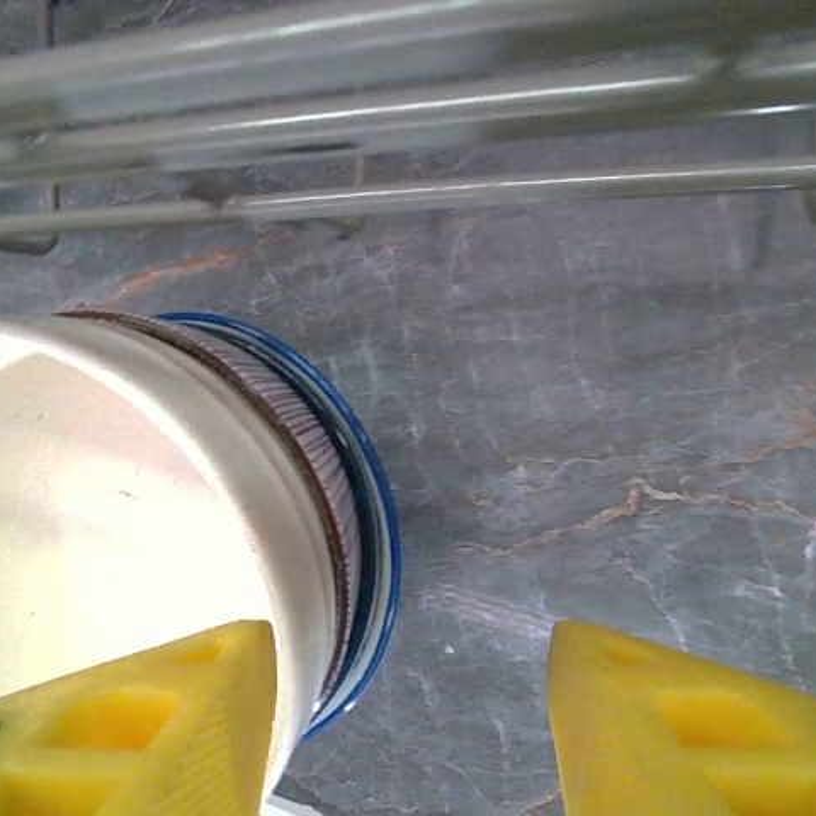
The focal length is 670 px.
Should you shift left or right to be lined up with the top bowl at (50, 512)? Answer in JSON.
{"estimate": "left"}

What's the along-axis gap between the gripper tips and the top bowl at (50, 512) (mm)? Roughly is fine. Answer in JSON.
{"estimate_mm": 70}

